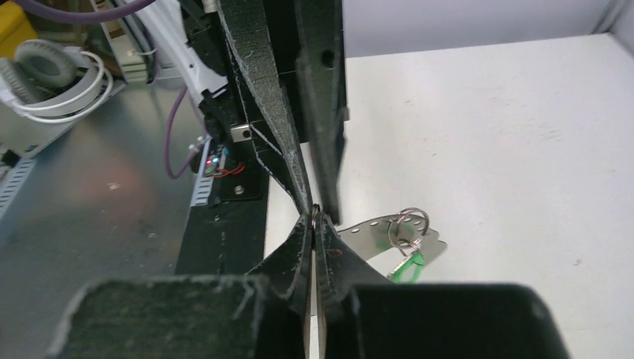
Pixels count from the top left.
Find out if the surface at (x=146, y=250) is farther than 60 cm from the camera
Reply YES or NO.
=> NO.
